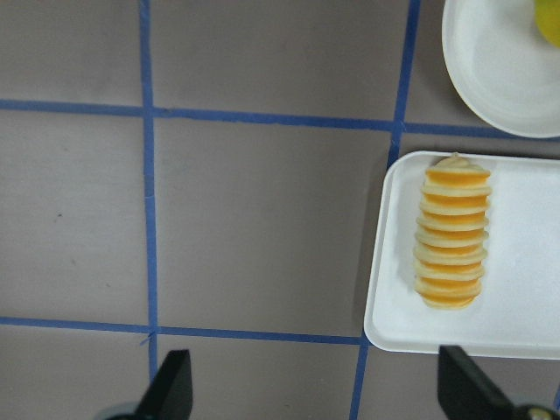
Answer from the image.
distance from the surface at x=475, y=161 to the surface at x=286, y=44: 21.1 cm
true distance the surface at x=489, y=367 to the surface at x=207, y=103: 42.3 cm
viewer distance to the surface at x=251, y=67: 37.2 cm
